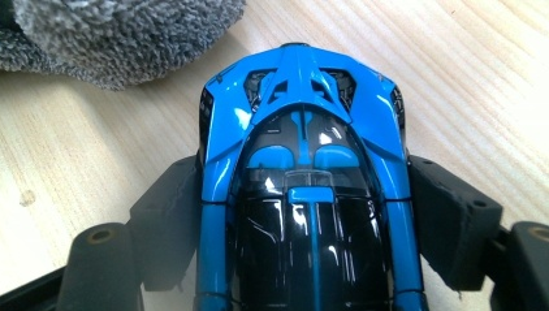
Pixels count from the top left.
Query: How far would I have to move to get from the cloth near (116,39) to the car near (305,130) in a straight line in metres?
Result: 0.060 m
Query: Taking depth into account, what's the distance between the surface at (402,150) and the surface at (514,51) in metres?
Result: 0.097 m
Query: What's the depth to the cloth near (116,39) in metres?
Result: 0.081 m
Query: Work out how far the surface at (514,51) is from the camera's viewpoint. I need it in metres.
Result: 0.125 m
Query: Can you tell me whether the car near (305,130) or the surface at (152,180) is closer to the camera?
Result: The car near (305,130)
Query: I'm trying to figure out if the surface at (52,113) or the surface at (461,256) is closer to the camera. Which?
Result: The surface at (461,256)
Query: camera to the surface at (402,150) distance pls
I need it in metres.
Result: 0.077 m
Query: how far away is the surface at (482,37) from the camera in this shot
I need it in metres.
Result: 0.128 m
